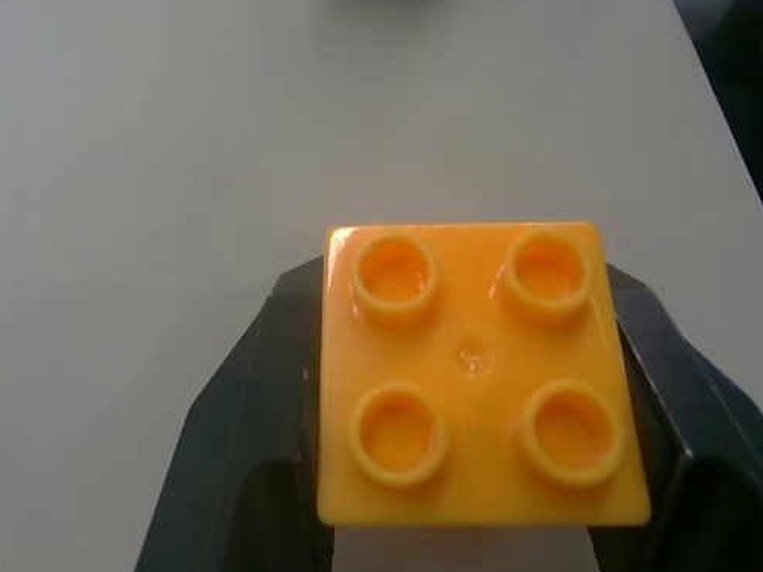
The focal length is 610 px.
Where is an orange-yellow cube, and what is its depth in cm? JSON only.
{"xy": [475, 406], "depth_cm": 6.6}
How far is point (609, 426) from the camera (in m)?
0.062
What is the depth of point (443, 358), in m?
0.068
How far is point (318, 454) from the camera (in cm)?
6.5
